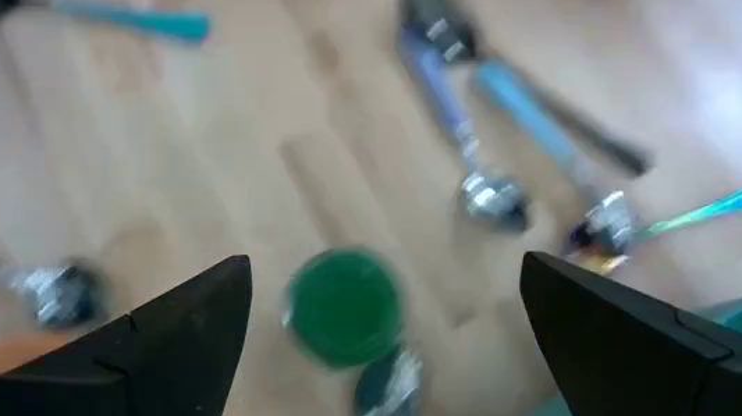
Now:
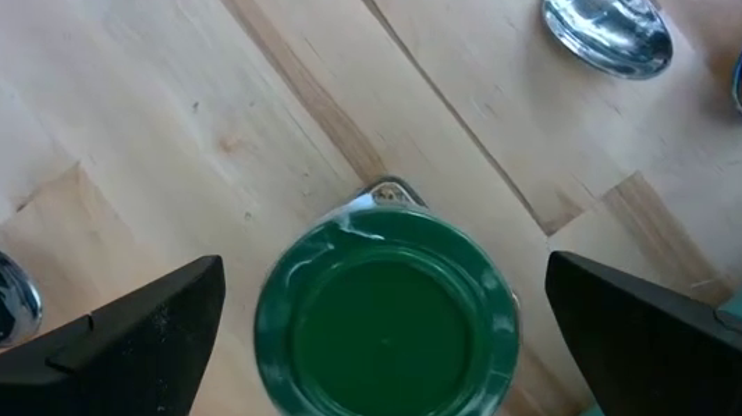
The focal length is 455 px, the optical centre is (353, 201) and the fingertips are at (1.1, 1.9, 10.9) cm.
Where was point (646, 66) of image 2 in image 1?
[514, 228]
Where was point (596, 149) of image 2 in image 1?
[488, 279]
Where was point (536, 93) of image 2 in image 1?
[456, 238]
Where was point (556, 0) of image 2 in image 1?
[470, 187]
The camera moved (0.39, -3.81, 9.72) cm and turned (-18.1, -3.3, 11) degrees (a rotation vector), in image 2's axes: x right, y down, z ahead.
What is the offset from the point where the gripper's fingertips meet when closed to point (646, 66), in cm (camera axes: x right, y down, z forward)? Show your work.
Match in image 1: (514, 228)
Lens distortion: small
With the camera's turn undone = (514, 228) rotated by (18.1, 3.3, -11) degrees = (540, 45)
Shift in x = 540 - 646 = -106 px
Pixels from centre = 540 - 353 = 187 px
Depth = (focal length * move right - pixels from centre * move ahead) / shift = (455 * 0.39 - 187 * 9.72) / (-106) = (177.45 - 1817.64) / (-106) = -1640.19 / (-106) = 15.5 cm
Right of the camera ~ 10.1 cm
Down from the camera ~ -4.7 cm
From the fingertips = (right, down, depth) - fingertips = (10.1, -4.7, 15.5) - (1.1, 1.9, 10.9) = (9.0, -6.6, 4.6) cm
Would closing now pinch that exact spot? no
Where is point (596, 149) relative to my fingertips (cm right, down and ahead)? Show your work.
Match in image 1: (488, 279)
Lens distortion: small
With the camera's turn undone = (488, 279) rotated by (18.1, 3.3, -11) degrees = (517, 104)
Shift in x = 517 - 596 = -79 px
Pixels from centre = 517 - 353 = 164 px
Depth = (focal length * move right - pixels from centre * move ahead) / shift = (455 * 0.39 - 164 * 9.72) / (-79) = (177.45 - 1594.08) / (-79) = -1416.63 / (-79) = 17.9 cm
Right of the camera = (x - centre x) * depth / focal length = (596 - 353) * 17.9 / 455 = 9.6 cm
Down from the camera = (y - centre y) * depth / focal length = (149 - 201) * 17.9 / 455 = -2.0 cm
From the fingertips = (right, down, depth) - fingertips = (9.6, -2.0, 17.9) - (1.1, 1.9, 10.9) = (8.5, -3.9, 7.0) cm
Would closing now pinch that exact spot? no
